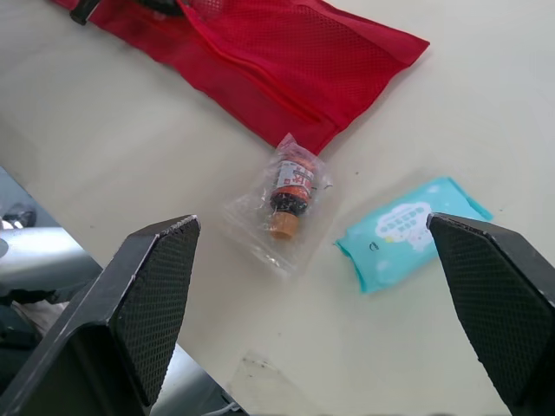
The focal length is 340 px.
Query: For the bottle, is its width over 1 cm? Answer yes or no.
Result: yes
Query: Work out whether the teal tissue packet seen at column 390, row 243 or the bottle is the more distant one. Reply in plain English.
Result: From the camera's viewpoint, the farther of the teal tissue packet seen at column 390, row 243 and the bottle is the bottle.
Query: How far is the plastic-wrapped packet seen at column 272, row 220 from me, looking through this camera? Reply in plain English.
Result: From the viewpoint of this photo, the plastic-wrapped packet seen at column 272, row 220 is 24.6 cm away.
